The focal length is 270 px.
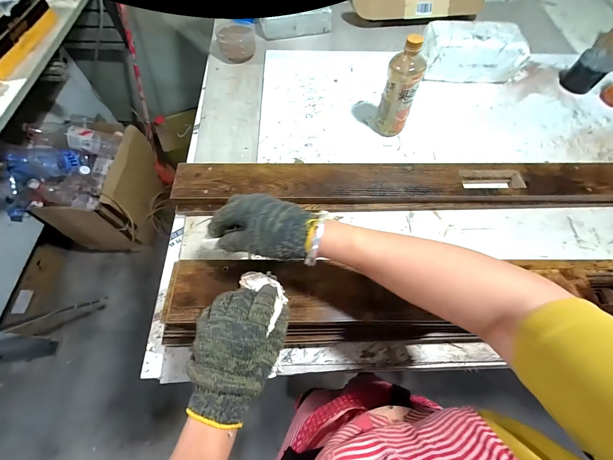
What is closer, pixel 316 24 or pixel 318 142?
pixel 318 142

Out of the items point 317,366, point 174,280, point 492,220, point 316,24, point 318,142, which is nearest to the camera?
point 174,280

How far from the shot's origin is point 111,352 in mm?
1304

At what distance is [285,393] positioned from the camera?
1164mm

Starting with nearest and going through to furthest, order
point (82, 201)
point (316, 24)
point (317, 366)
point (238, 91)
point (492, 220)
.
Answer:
point (317, 366) < point (492, 220) < point (238, 91) < point (316, 24) < point (82, 201)

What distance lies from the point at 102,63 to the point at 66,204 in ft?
2.56

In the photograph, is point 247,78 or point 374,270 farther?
point 247,78

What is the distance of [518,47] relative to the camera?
692 mm

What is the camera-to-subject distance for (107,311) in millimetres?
1338

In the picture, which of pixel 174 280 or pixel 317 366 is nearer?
pixel 174 280

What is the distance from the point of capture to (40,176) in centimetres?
103.0

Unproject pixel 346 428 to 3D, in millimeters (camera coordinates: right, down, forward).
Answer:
(40, 201, 277)

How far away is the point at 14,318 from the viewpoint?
1254 mm

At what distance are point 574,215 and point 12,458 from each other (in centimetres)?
211.6

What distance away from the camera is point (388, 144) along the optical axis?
2.154ft

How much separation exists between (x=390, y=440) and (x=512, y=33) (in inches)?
37.37

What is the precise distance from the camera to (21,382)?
123.7cm

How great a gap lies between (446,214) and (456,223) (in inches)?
1.09

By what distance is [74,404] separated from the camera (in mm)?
1218

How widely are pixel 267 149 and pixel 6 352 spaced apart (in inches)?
58.80

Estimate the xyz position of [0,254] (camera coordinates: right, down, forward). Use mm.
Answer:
(-1118, 91, 1001)

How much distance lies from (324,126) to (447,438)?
2.045 feet

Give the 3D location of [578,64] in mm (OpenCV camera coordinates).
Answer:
(763, -463, 767)
